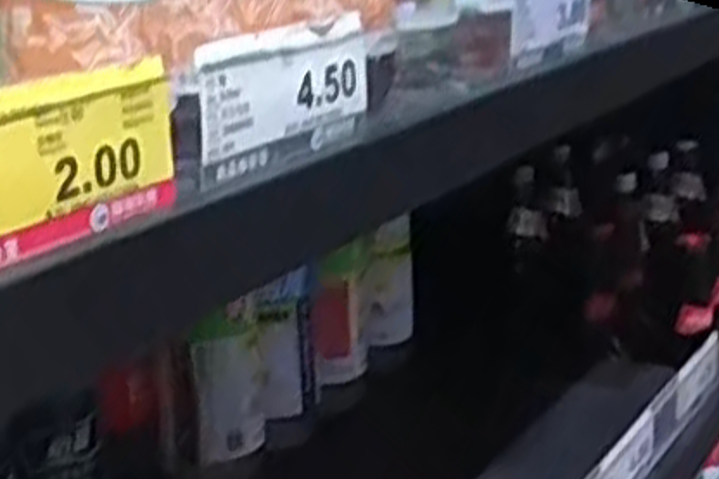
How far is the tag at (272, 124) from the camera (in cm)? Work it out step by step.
Opposite edges: (200, 129), (367, 97)
Real size ~ 5.2 cm
Size in pixels = sqrt((367 - 200)**2 + (129 - 97)**2) = 170 px
Focal length ~ 1220 px
Distance from the camera = focal length * real size / size in pixels = 1220 * 5.2 / 170 = 37.3 cm
